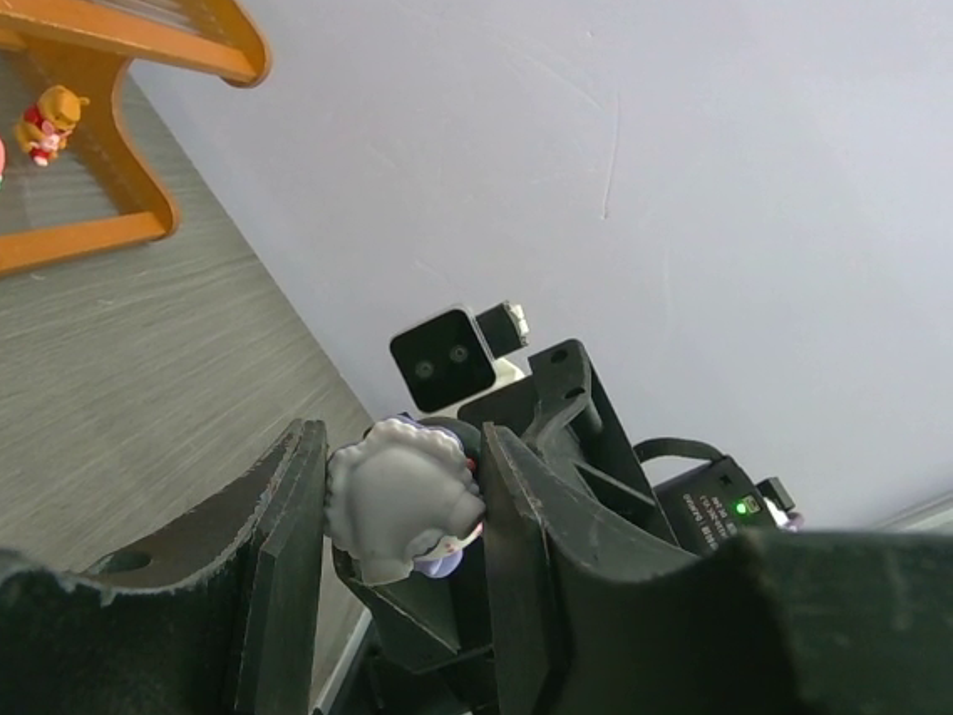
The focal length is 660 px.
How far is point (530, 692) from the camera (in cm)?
8.7
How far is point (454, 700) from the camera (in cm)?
42.0
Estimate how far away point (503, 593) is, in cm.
11.0
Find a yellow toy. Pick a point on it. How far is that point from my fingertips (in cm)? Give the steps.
Where the fingertips would meet: pixel (403, 440), depth ≈ 14.9 cm
Yellow toy: pixel (42, 131), depth ≈ 41.9 cm
Forward = object depth − fingertip depth = 41.9 − 14.9 = 27.0 cm
Right of the fingertips ≈ -23.9 cm
Down from the fingertips ≈ -16.5 cm
Straight-line distance = √(forward² + right² + down²) = √(27.0² + (-23.9)² + (-16.5)²) = 39.7 cm
